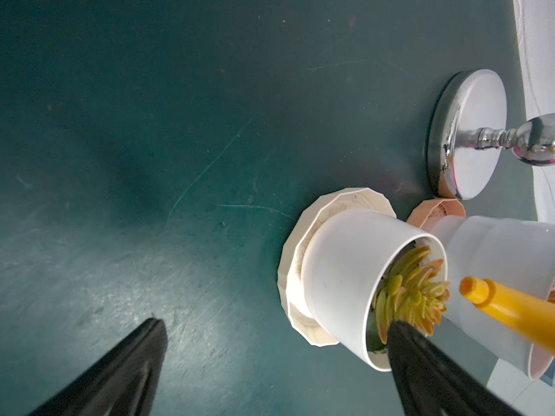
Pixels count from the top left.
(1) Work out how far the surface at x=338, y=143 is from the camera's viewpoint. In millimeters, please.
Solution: 196
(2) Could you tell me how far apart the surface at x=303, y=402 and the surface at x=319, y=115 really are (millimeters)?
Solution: 259
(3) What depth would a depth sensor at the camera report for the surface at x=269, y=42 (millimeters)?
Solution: 150
